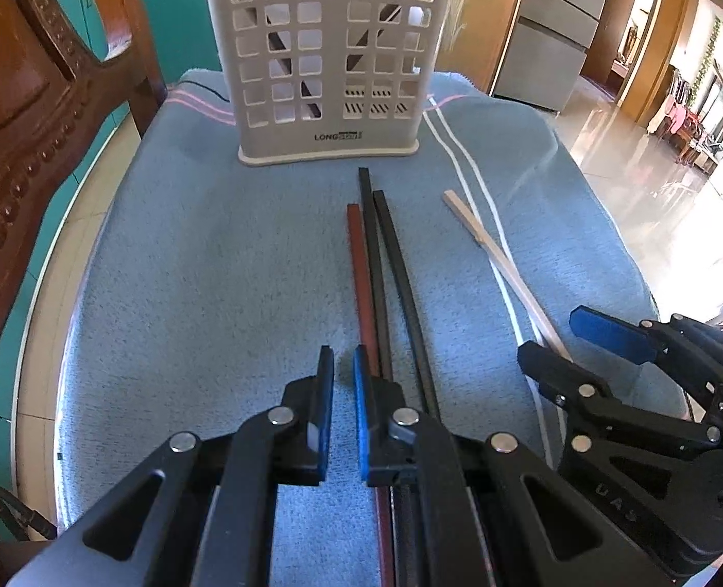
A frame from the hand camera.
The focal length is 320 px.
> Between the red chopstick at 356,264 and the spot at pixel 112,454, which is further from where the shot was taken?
red chopstick at 356,264
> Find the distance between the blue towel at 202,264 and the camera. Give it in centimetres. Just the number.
15.3
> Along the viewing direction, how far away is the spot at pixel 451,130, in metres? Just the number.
0.236
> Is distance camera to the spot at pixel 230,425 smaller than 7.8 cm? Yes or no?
no
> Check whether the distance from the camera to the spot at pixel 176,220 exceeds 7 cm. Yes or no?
yes
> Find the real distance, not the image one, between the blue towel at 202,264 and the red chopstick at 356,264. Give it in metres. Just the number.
0.082
